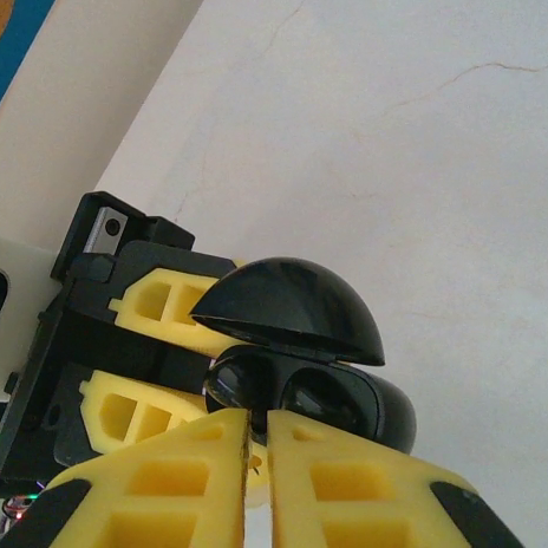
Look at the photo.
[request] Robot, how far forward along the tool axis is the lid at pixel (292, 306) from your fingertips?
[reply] That'd be 0.5 cm.
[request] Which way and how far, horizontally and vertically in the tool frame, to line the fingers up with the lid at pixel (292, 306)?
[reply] Move 0.6 cm to the right and 2.6 cm up.
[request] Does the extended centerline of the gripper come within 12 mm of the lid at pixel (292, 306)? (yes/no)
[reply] no
